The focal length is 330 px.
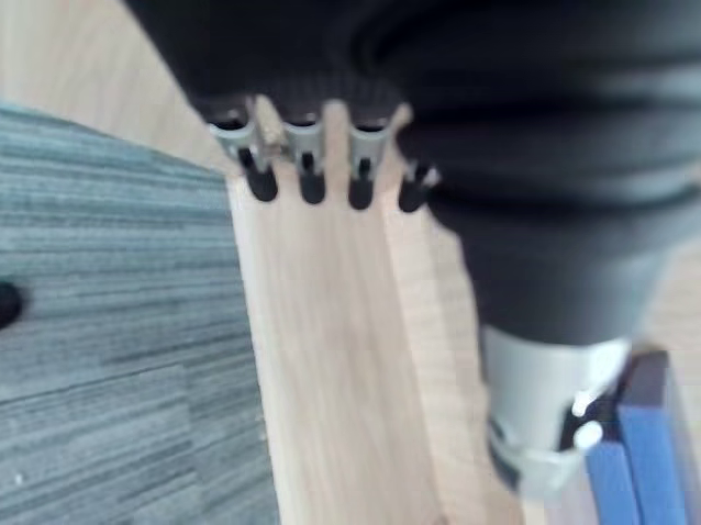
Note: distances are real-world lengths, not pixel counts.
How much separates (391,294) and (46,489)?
0.62 metres

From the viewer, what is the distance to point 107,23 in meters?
0.31

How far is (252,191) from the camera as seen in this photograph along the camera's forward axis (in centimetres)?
14.4

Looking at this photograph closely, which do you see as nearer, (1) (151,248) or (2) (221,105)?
(2) (221,105)

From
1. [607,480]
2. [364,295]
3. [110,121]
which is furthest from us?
[364,295]

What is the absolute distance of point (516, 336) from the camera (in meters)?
0.06

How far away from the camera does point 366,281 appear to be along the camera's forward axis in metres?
0.72

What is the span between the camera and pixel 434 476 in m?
0.73

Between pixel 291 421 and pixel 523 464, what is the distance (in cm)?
53.5

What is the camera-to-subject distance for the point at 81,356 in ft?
1.44

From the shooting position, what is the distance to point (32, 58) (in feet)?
1.12

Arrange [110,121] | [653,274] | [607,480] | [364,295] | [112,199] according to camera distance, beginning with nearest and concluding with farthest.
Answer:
[653,274], [607,480], [110,121], [112,199], [364,295]

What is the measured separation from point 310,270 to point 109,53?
0.40m

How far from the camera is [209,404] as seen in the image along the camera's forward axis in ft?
1.73

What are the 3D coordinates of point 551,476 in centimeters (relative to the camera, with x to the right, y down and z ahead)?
(5.2, 5.5, 8.3)

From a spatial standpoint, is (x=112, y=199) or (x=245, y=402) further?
(x=245, y=402)

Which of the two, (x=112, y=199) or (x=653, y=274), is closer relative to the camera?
(x=653, y=274)

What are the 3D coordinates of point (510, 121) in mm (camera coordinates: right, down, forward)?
(21, -18, 43)

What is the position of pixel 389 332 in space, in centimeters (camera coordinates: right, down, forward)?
(8.6, 15.4, 73.3)

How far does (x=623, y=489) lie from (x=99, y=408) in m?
0.62

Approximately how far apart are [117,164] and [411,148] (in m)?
0.60

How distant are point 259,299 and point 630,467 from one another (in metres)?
0.53

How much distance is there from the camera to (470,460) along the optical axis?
0.66 m
